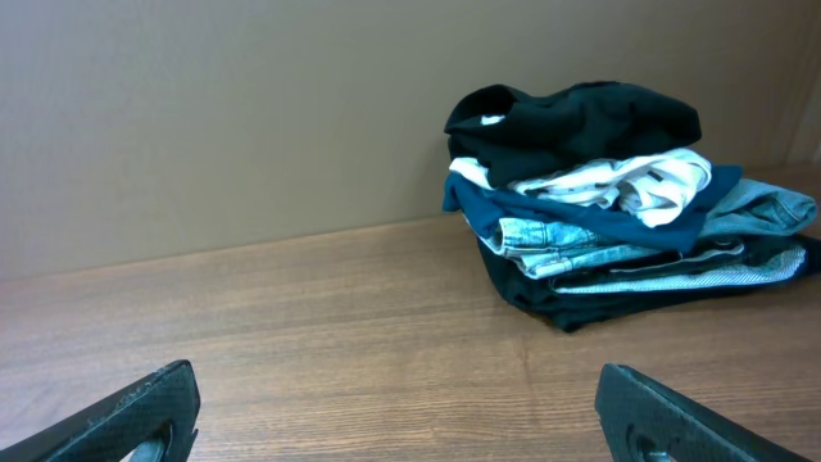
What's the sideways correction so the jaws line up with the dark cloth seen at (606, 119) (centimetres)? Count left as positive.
-18.4
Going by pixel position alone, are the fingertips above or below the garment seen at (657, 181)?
below
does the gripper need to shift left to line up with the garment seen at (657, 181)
no
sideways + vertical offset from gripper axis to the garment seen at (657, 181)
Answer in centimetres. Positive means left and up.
-22.1, -4.2
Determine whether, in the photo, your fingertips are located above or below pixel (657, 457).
above
